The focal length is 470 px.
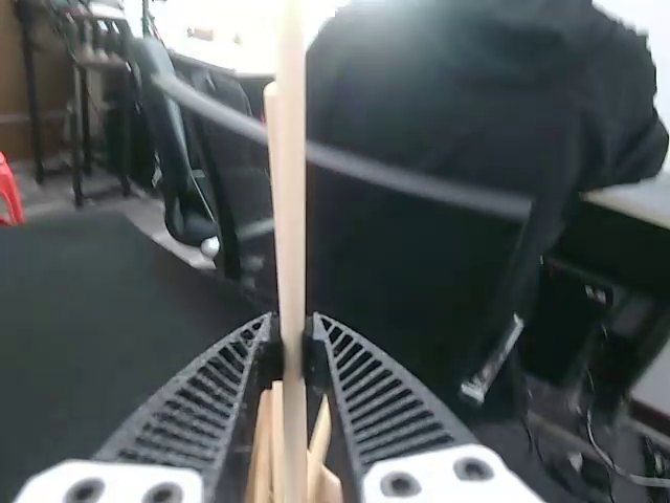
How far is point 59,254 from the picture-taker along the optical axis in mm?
510

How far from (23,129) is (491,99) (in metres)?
2.029

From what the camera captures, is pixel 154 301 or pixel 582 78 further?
pixel 154 301

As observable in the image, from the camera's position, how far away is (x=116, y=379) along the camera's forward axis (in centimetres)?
38.4

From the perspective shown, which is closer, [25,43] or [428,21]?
[428,21]

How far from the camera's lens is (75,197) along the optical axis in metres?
1.792

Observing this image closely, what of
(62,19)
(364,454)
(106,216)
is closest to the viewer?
(364,454)

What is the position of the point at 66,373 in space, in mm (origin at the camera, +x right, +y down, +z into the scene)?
(-209, 102, 380)

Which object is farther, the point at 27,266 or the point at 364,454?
the point at 27,266

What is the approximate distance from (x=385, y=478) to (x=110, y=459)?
0.044m

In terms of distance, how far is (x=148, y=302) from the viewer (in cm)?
47.2

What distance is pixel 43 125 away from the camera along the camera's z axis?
6.243ft

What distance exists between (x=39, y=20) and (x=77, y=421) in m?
1.880

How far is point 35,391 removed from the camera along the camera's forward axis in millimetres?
360

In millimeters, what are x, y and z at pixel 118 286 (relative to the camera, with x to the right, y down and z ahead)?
(-214, 42, 485)

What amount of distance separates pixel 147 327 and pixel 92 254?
0.137m

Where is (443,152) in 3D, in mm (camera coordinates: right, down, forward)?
(103, -83, 428)

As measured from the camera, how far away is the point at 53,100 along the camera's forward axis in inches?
74.21

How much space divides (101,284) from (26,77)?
1.742m

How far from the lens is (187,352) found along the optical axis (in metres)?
0.425

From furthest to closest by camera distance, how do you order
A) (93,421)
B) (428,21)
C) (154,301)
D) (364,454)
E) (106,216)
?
(106,216)
(154,301)
(428,21)
(93,421)
(364,454)

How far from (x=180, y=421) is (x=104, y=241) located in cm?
51.2

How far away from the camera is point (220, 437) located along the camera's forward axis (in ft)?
0.280
